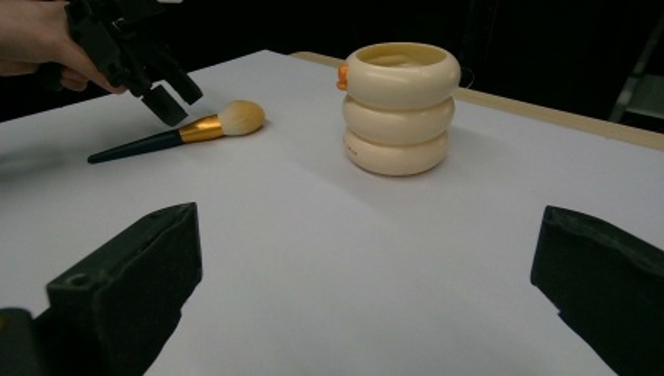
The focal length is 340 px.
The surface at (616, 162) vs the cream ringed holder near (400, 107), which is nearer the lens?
the cream ringed holder near (400, 107)
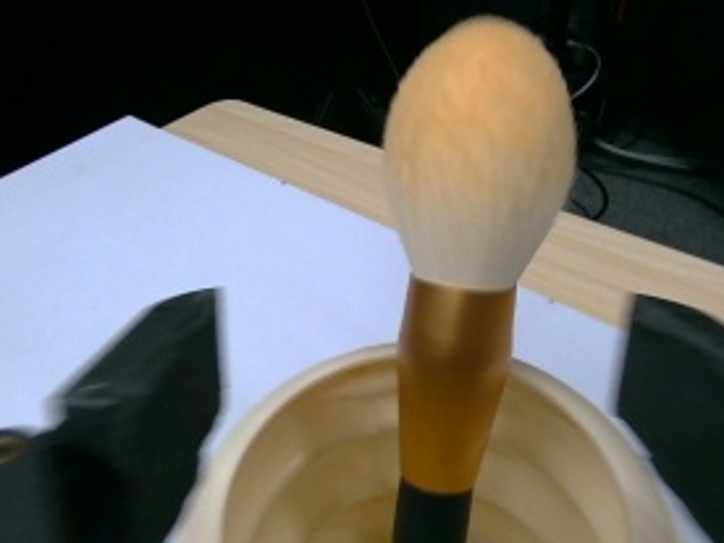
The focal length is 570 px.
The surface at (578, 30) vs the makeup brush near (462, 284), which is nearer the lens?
the makeup brush near (462, 284)
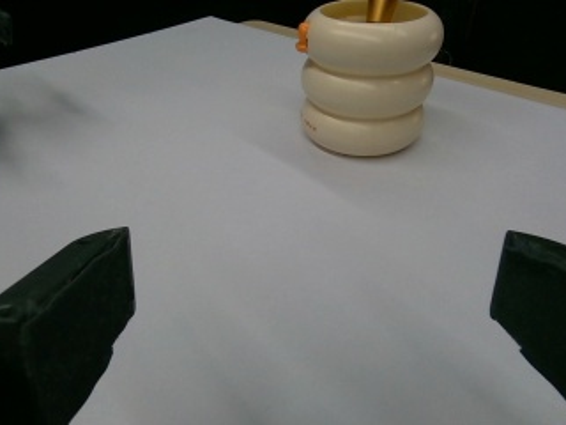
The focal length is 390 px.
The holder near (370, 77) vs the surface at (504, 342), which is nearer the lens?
the surface at (504, 342)
